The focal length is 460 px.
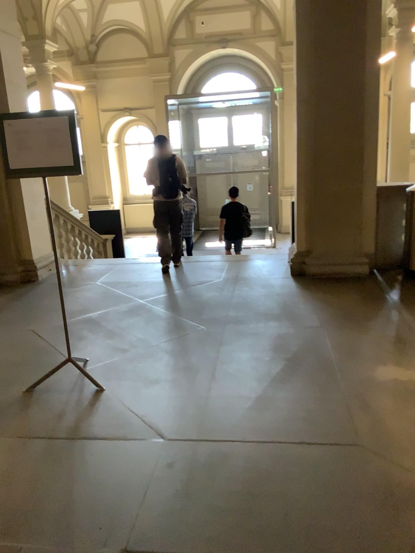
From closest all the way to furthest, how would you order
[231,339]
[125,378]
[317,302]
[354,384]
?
[354,384]
[125,378]
[231,339]
[317,302]

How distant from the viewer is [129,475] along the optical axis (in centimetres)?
222

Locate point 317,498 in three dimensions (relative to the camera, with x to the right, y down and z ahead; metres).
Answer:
(0.48, 1.00, 1.99)

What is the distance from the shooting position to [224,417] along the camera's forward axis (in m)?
2.65

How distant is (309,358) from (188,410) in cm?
106

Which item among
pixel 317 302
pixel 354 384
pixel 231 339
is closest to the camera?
pixel 354 384

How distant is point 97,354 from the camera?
362cm

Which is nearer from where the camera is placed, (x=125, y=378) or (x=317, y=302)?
(x=125, y=378)

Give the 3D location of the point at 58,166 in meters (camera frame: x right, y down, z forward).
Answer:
(-0.95, -0.67, 2.94)

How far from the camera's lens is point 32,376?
3.34 metres

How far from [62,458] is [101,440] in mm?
221

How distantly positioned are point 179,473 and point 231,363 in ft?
3.99

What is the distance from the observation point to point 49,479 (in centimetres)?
223

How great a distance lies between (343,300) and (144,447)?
2.85 m

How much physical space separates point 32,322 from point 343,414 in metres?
3.05

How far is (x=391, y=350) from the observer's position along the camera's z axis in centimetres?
343

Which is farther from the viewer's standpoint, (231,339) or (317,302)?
(317,302)

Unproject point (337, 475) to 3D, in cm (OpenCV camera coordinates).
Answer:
(61, 96, 213)

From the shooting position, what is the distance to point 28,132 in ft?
9.49

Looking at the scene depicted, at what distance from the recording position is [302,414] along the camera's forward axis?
2.63 meters

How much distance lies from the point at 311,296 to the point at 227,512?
3.11 meters

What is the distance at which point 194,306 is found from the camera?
4637 millimetres
